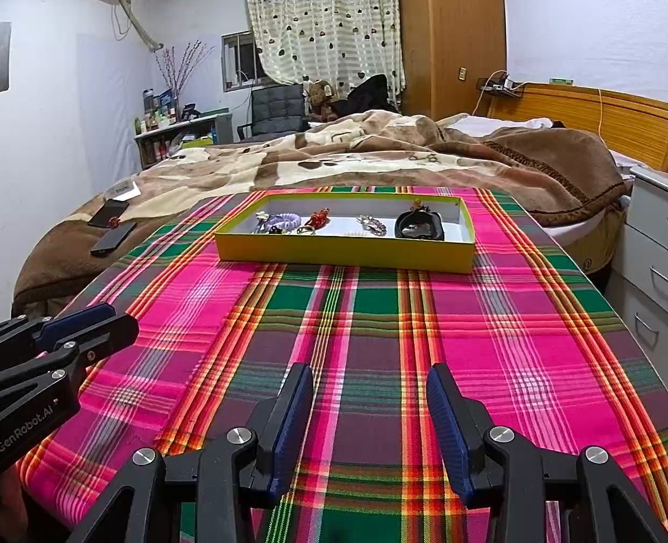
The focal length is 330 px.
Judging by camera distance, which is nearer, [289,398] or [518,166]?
[289,398]

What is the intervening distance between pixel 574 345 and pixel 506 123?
1664 mm

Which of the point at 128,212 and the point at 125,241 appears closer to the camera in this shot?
the point at 125,241

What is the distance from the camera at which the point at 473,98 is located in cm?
183.9

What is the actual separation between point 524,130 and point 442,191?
2.470 feet

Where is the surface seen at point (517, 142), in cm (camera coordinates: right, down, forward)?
(60.2, -44.7, 91.8)

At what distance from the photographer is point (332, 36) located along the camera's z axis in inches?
88.96

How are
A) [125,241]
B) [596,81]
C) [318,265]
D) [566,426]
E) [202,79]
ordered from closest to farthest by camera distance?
[566,426], [318,265], [125,241], [596,81], [202,79]

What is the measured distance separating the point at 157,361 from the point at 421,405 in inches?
7.82

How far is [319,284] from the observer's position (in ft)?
1.007

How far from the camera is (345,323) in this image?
0.831 ft

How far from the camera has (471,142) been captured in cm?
121.0

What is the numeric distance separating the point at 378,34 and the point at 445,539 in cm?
304.2

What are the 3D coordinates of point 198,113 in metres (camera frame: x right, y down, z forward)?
(-1.155, -1.319, 2.356)

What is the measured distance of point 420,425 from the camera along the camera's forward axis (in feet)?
0.542

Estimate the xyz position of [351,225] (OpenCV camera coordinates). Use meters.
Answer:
(0.022, -0.060, 0.424)

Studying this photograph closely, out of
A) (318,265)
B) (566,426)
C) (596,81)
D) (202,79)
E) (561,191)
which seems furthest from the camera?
(202,79)

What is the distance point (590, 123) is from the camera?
1019 millimetres

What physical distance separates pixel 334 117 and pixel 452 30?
110.8 cm

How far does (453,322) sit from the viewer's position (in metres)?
0.241

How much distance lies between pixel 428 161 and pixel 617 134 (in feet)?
2.788

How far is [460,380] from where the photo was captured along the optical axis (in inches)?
7.49

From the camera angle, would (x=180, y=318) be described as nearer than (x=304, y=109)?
Yes
